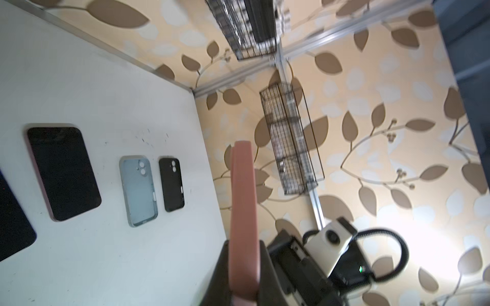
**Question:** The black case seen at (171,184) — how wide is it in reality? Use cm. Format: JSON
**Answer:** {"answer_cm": 6.8}

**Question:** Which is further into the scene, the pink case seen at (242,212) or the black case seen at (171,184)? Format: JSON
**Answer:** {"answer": "black case"}

